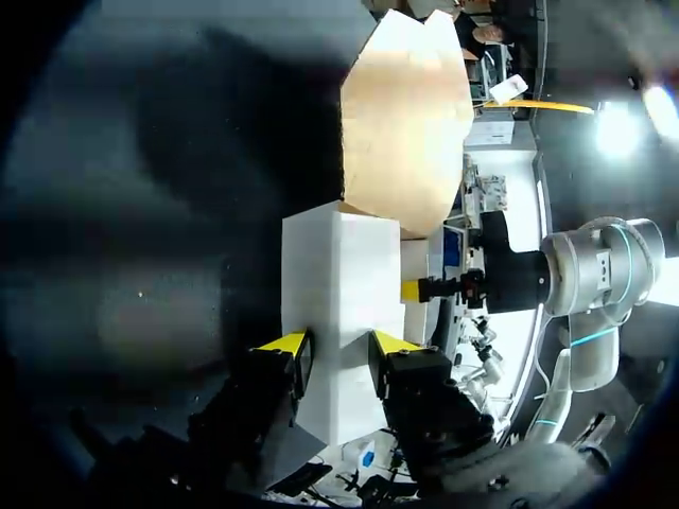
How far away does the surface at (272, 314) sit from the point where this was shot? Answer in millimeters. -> 118 millimeters
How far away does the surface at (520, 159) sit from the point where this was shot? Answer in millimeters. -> 3507 millimeters
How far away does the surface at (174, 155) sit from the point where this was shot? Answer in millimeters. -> 69 millimeters
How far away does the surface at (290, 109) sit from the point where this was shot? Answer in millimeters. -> 124 millimeters
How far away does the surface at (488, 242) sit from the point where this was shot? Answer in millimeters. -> 198 millimeters
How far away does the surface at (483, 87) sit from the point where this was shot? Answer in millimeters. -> 2243 millimeters
